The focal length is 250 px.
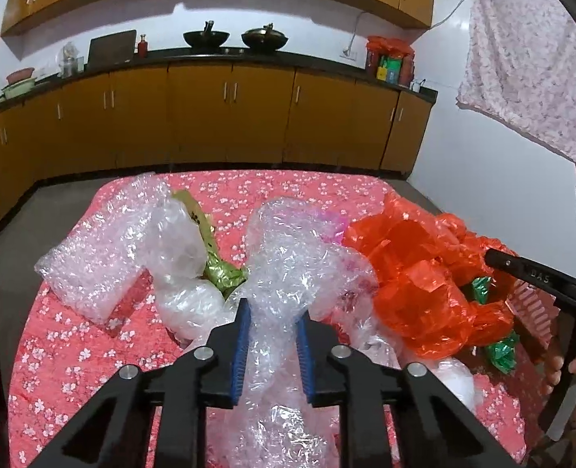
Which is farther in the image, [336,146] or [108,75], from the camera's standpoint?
[336,146]

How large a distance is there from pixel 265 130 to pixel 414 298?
152.6 cm

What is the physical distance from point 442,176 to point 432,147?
250 mm

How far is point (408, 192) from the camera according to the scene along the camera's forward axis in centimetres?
180.6

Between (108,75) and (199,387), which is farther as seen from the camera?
(108,75)

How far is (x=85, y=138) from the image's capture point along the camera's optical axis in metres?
1.123

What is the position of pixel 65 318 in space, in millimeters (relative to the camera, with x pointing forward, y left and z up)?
(154, 208, -78)

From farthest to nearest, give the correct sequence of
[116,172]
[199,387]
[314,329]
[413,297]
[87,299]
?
[116,172] → [87,299] → [413,297] → [314,329] → [199,387]

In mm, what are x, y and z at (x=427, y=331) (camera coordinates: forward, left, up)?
(140, -94, -64)

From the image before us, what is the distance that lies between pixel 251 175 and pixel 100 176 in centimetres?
156.3

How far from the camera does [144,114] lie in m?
1.192

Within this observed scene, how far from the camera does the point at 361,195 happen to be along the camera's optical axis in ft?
1.417

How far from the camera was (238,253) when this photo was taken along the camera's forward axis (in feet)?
0.879

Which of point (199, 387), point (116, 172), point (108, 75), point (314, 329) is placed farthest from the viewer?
point (116, 172)

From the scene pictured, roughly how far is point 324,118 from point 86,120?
1562 millimetres

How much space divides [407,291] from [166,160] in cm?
161.6

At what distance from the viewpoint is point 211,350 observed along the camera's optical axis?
0.073 m

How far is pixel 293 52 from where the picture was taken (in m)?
1.619

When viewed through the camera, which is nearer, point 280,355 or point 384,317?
point 280,355

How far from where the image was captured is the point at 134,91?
3.551 feet

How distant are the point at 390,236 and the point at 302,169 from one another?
166.4 cm

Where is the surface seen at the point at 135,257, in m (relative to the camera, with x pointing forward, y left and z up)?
(0.200, 0.141, -0.021)

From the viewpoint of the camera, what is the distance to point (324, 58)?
5.566ft
